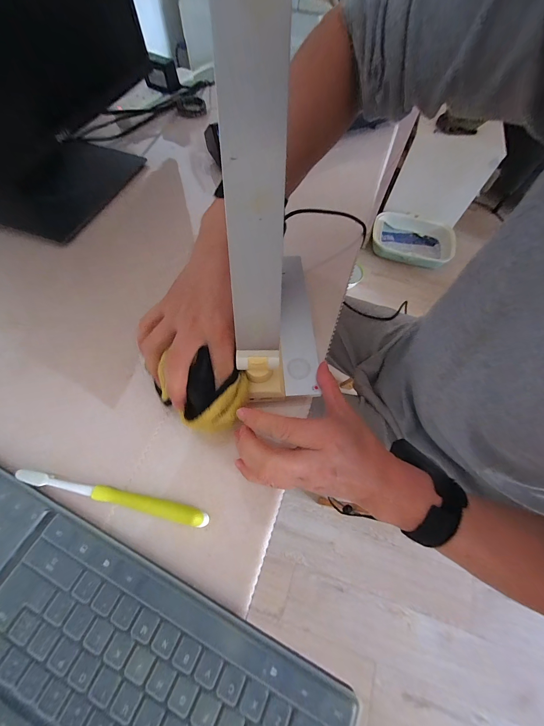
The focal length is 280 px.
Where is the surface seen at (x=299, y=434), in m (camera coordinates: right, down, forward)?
(0.024, 0.063, 0.248)

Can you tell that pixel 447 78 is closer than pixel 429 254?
Yes

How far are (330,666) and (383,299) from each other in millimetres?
1361

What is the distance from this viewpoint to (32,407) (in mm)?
313

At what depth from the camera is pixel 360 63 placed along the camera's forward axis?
256mm

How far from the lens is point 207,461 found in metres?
0.30

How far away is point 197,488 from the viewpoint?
0.28 metres

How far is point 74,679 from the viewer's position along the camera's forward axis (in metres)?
0.20

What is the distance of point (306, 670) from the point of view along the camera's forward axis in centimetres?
21.2

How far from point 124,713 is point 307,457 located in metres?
0.21

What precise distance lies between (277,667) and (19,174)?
62.8 cm

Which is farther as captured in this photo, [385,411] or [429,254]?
[429,254]

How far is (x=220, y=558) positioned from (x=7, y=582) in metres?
0.17

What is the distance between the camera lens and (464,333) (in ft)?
1.05

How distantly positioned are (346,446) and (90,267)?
0.43 metres

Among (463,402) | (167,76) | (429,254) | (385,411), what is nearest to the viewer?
(463,402)

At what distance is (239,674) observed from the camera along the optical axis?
8.18 inches

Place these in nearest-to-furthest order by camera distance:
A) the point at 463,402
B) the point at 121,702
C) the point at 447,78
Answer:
the point at 121,702
the point at 447,78
the point at 463,402

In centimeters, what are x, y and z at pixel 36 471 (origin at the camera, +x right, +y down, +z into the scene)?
(-22.6, 10.4, 26.9)

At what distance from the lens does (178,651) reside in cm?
21.0

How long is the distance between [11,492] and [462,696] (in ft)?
3.97

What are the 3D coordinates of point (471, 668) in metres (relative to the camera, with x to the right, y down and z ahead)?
(0.564, 0.864, 0.794)

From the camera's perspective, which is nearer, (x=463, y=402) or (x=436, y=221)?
(x=463, y=402)
